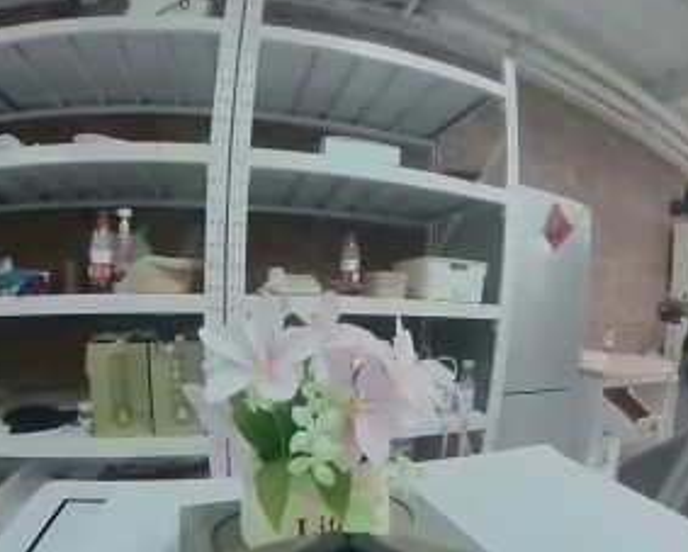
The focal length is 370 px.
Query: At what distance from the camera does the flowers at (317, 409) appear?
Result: Its depth is about 0.195 m.
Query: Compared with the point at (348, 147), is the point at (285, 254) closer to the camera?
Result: no
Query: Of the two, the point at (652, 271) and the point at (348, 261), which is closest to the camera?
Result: The point at (348, 261) is closest.
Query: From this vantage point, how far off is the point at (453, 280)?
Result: Around 1.244 m.
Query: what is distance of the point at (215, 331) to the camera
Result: The depth is 0.195 m.
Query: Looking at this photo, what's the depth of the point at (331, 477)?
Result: It's 0.177 m away.
